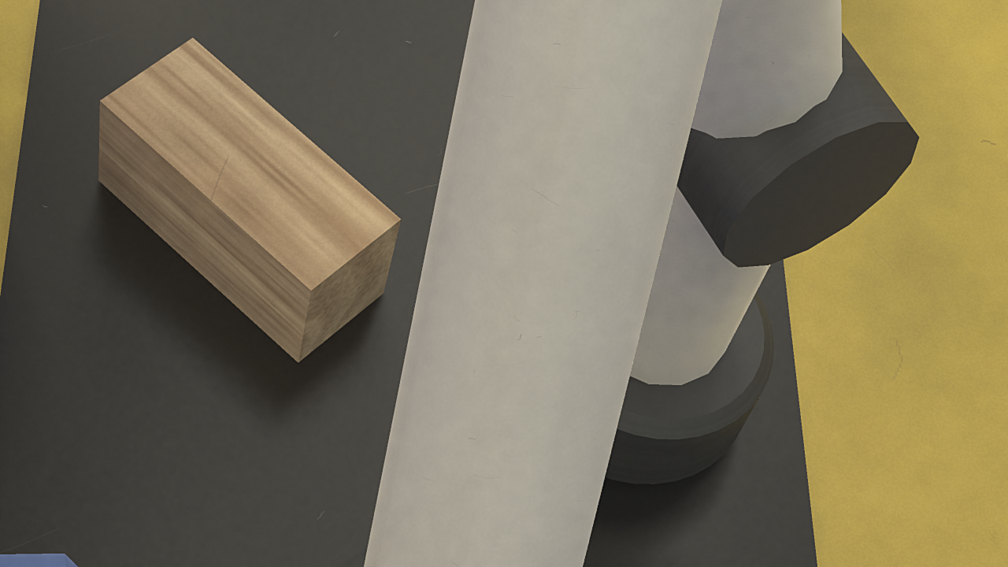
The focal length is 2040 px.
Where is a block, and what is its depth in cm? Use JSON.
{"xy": [246, 198], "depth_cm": 56.4}
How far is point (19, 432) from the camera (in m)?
0.557
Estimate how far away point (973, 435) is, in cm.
61.3
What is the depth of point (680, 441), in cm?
55.7
